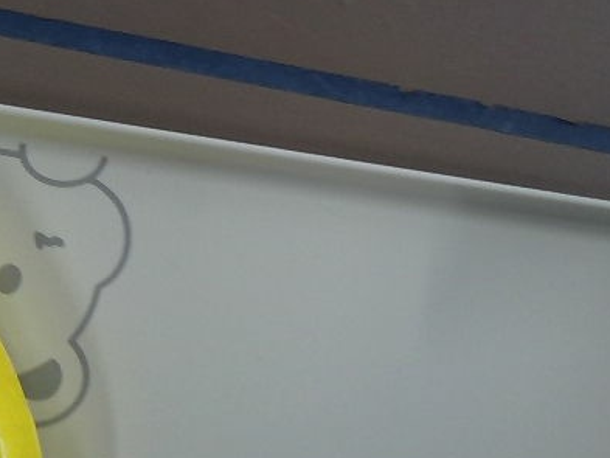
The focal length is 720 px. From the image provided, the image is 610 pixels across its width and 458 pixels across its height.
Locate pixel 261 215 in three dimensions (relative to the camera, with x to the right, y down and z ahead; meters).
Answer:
(-0.017, -0.005, 0.277)

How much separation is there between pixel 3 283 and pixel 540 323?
0.204 m

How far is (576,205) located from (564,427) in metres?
0.085

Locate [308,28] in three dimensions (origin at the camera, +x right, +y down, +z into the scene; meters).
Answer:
(0.001, -0.079, 0.282)

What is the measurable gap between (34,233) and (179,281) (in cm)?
5.7

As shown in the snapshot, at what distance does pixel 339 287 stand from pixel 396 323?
0.084 feet

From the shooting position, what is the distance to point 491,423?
282 millimetres

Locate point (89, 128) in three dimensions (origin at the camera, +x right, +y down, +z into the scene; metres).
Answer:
(-0.082, -0.038, 0.270)

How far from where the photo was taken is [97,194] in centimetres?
27.0

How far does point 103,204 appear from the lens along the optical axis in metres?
0.270

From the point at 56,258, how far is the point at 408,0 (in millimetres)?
170

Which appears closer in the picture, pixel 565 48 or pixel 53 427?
pixel 53 427

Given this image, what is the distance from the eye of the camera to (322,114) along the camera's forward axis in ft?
0.926

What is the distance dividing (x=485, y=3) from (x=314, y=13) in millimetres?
69

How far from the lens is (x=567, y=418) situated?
286 millimetres

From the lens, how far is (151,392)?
270 mm

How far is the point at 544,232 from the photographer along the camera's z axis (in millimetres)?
289

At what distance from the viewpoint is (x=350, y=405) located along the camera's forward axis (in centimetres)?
27.7

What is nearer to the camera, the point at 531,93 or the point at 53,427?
the point at 53,427

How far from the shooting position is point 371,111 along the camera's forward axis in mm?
284
